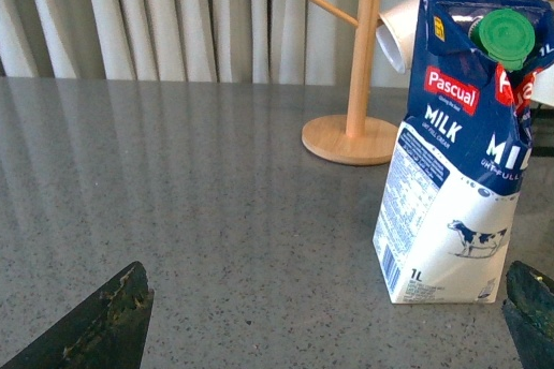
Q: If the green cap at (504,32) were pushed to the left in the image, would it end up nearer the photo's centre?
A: yes
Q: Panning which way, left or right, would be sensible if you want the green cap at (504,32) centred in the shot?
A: right
